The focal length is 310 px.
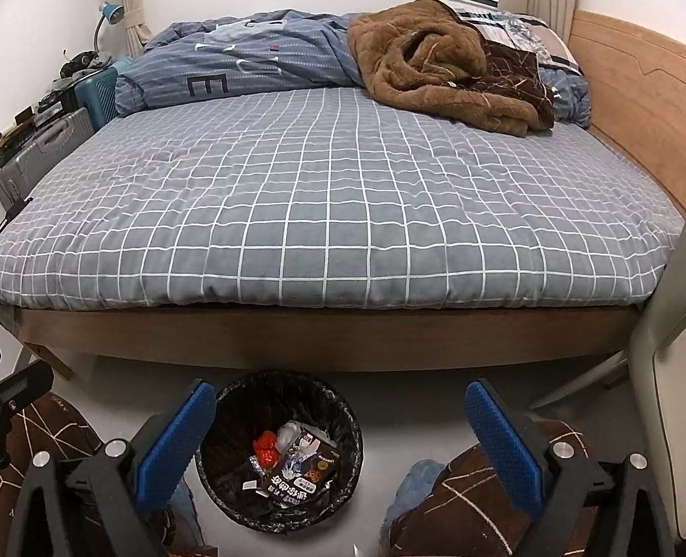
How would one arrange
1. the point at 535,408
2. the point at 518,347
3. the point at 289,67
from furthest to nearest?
the point at 289,67
the point at 535,408
the point at 518,347

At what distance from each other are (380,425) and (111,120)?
4.922 feet

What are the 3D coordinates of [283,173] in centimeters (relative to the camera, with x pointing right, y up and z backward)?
(-9.6, 17.1, -47.8)

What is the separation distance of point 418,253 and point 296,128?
17.68 inches

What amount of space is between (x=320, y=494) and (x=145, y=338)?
43.0 cm

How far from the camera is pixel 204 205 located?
16.00 inches

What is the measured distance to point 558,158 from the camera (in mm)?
596

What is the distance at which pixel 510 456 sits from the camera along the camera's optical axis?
70 millimetres

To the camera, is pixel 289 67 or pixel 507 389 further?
pixel 289 67

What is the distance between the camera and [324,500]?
0.408m

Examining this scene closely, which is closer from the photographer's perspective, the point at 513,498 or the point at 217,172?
the point at 513,498

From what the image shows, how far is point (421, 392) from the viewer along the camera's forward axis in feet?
2.466

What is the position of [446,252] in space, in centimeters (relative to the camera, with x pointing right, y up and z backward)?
(12.5, 3.3, -36.0)

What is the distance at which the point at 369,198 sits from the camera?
410 mm

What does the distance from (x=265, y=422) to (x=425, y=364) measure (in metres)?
0.350

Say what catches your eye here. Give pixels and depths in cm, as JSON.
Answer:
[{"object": "black liner", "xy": [346, 434], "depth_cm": 47.6}, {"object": "dark printed snack box", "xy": [303, 469], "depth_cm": 49.6}, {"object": "orange-red wrapper", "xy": [266, 446], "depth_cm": 58.0}]

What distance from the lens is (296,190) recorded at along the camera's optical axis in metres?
0.426

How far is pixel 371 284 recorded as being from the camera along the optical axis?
355 millimetres
